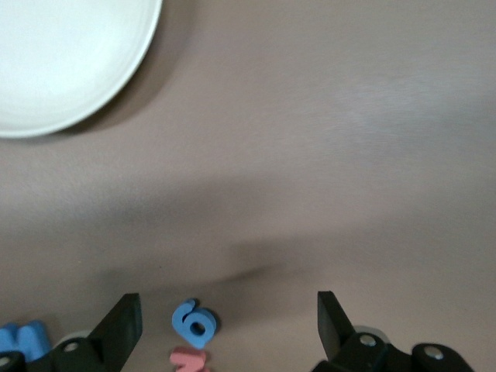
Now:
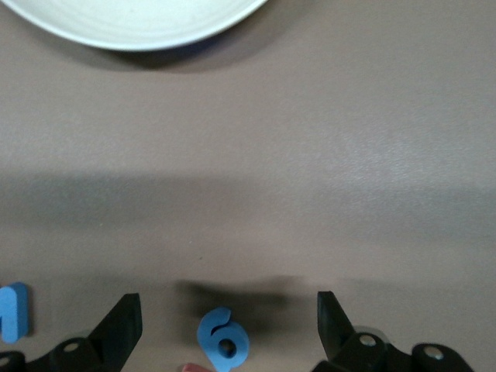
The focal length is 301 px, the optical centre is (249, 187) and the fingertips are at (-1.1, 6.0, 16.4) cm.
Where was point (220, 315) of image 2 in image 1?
[186, 306]
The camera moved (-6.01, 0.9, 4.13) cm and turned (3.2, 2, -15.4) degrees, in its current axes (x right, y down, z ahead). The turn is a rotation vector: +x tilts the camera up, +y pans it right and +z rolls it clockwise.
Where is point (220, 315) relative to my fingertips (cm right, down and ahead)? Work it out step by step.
Match in image 1: (186, 306)
Lens distortion: small
With the camera's turn undone = (186, 306) rotated by (-3.2, -2, 15.4) degrees = (141, 304)
Disparity in x = 141 − 220 = -79 px
Pixels from centre = 141 − 249 = -108 px
Depth = (focal length × move right − pixels from centre × move ahead) ÷ disparity = (301 × (-6.01) − (-108) × 4.13) ÷ (-79) = (-1809.01 − (-446.04)) ÷ (-79) = -1362.97 ÷ (-79) = 17.3 cm
Right of the camera = (x − centre x) × depth ÷ focal length = (220 − 249) × 17.3 ÷ 301 = -1.7 cm
Down from the camera = (y − centre y) × depth ÷ focal length = (315 − 187) × 17.3 ÷ 301 = 7.4 cm
Offset = (right, down, depth) − fingertips = (-1.7, 7.4, 17.3) − (-1.1, 6.0, 16.4) = (-0.6, 1.4, 0.9) cm
Between the fingers? maybe
